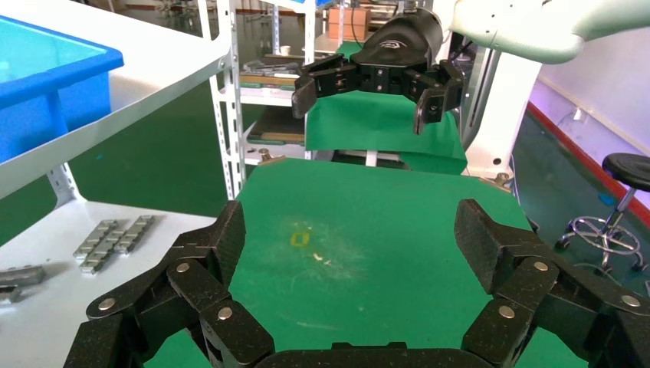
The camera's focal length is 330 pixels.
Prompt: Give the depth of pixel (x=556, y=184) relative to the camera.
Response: 268.0 cm.

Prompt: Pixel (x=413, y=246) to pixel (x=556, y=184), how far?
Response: 266.8 cm.

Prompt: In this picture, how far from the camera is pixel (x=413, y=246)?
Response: 63.4 cm.

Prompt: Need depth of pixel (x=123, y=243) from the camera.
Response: 72.0 cm.

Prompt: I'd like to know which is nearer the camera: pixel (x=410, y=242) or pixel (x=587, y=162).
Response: Pixel (x=410, y=242).

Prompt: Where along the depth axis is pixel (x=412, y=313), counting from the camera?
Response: 50.8 cm.

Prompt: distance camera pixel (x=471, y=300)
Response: 53.5 cm.

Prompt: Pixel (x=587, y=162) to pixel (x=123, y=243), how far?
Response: 353.9 cm.

